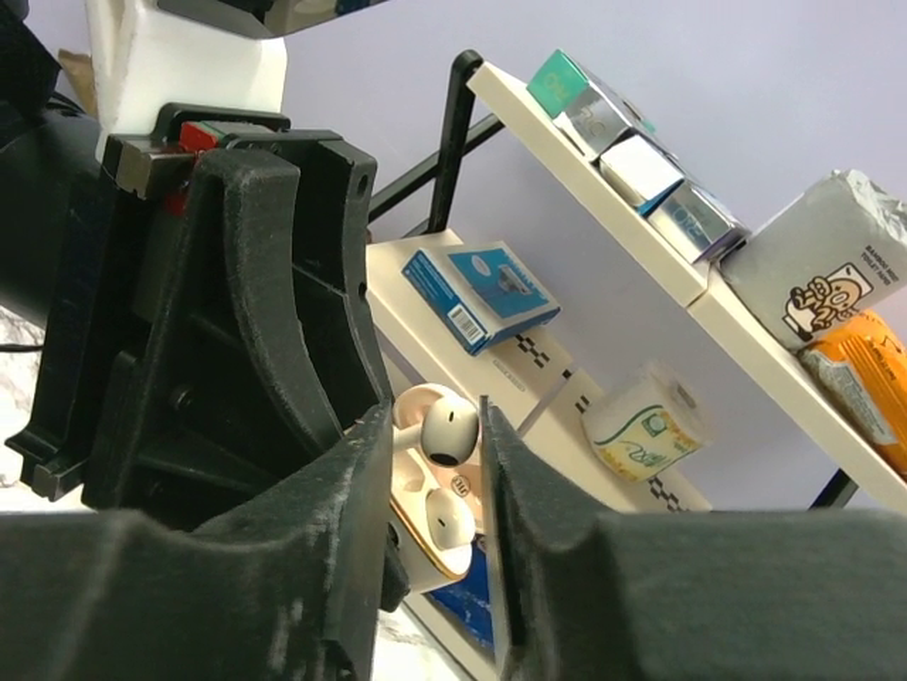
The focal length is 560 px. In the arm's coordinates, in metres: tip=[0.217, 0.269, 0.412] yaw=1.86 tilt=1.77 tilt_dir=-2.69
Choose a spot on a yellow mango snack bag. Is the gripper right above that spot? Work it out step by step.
Yellow mango snack bag: pixel (858, 362)
Spot straight below the gripper: (434, 417)
Gap right in the picture ~ 0.288 m
Gap up in the picture ~ 0.177 m
Picture right, in the arm's axes = (cos(yaw), sin(yaw)) = (cos(1.86), sin(1.86)) = (-0.285, 0.958)
Picture up, in the arm's axes = (-sin(yaw), cos(yaw)) = (-0.958, -0.285)
Move = gap right * picture right + gap up * picture up = 0.288 * (-0.285, 0.958) + 0.177 * (-0.958, -0.285) = (-0.252, 0.225) m
Goal = tip + move = (0.217, 0.269) + (-0.252, 0.225) = (-0.035, 0.494) m
Length of the move = sqrt((-0.252)**2 + 0.225**2) = 0.338 m
Lined up (within 0.02 m)? 0.338 >= 0.02, so no
